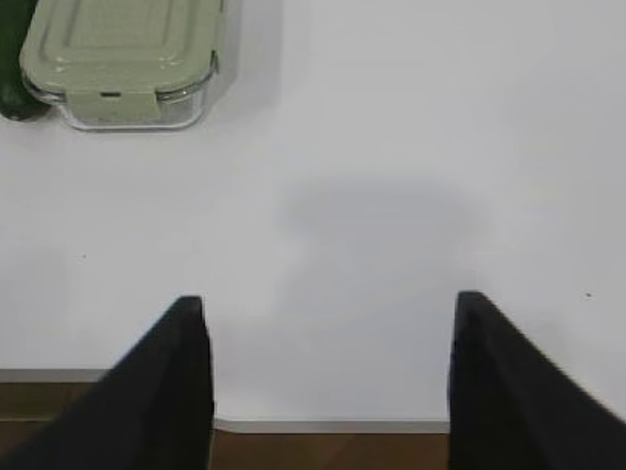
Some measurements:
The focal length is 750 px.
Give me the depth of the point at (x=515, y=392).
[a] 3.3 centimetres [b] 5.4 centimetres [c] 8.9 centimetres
c
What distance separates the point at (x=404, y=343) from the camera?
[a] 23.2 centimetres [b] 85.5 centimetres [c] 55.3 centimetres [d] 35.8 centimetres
d
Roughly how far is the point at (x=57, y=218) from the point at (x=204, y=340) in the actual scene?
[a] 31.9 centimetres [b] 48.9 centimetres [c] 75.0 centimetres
a
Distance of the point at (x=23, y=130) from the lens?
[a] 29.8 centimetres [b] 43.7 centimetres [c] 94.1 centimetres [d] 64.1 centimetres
b
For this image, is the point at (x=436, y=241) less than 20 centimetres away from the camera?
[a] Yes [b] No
b
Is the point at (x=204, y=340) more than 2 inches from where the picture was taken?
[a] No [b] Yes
b
